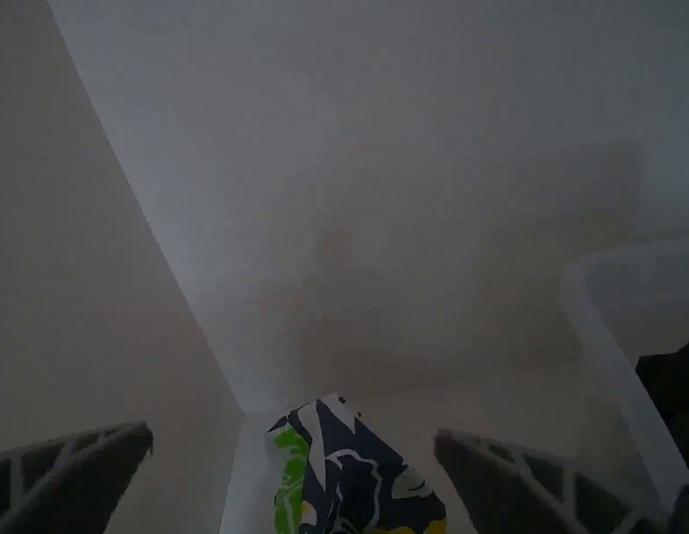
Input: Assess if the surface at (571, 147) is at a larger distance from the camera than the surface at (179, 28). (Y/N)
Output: Y
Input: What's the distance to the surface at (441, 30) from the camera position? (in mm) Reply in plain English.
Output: Approximately 352 mm.
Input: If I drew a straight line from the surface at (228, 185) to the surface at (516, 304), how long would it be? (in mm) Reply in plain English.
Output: Estimated: 334 mm.
